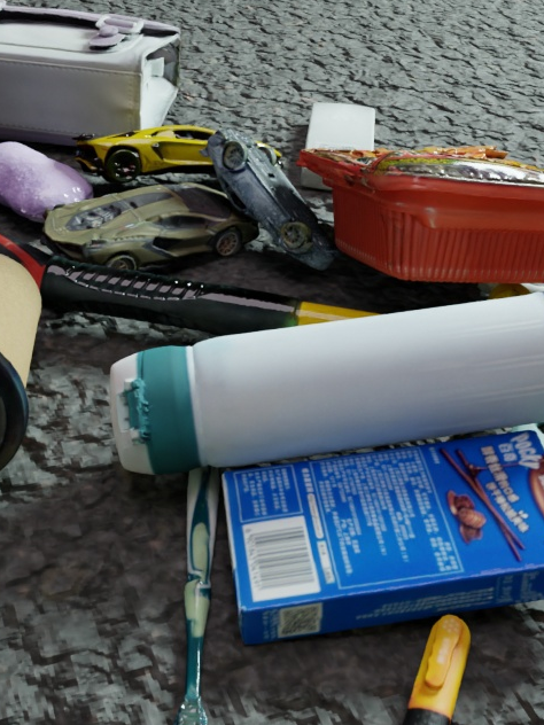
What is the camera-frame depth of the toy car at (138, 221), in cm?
71.0
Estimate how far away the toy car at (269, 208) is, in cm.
71.7
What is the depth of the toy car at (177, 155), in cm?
77.8
